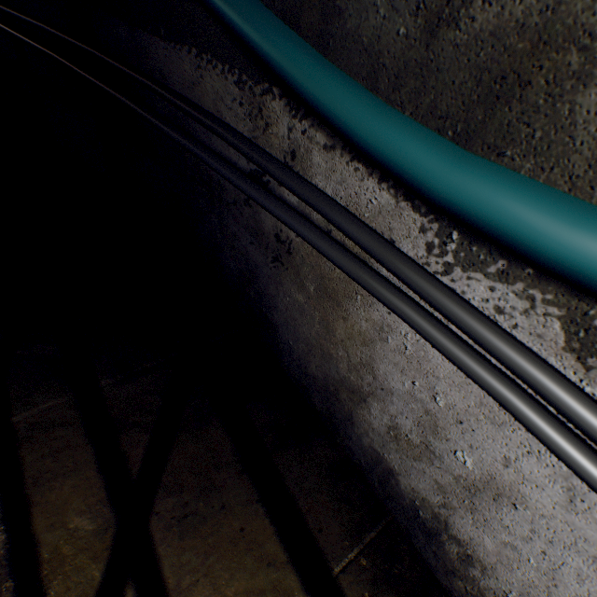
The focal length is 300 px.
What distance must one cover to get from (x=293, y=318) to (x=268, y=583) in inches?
42.5

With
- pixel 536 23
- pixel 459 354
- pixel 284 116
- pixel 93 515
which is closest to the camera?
pixel 536 23

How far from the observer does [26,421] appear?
137 centimetres

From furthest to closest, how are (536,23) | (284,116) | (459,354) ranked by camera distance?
(284,116), (459,354), (536,23)

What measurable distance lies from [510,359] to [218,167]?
3.82ft

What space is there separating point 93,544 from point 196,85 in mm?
1920

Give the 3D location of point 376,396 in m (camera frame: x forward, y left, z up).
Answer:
(1.23, -0.32, -0.41)

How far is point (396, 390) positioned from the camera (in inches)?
44.3

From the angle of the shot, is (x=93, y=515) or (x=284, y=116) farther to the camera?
(x=93, y=515)

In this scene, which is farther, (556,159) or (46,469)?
(46,469)

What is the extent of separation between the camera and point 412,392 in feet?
3.50

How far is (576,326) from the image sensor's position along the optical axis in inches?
24.9

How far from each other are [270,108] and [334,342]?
97 cm

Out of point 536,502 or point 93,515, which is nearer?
point 536,502

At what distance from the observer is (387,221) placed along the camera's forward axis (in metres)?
0.91

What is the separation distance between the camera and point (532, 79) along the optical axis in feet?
1.80

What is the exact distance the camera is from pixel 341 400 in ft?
4.73

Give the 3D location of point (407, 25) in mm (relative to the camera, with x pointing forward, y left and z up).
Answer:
(676, -246, 618)

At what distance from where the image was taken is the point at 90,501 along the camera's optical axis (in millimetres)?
1221

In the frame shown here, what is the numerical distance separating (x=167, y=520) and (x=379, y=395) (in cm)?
101

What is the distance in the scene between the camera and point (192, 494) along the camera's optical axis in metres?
1.31

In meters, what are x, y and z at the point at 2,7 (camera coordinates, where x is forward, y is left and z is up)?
(1.91, 1.90, 1.86)

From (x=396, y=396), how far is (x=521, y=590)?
0.68 m
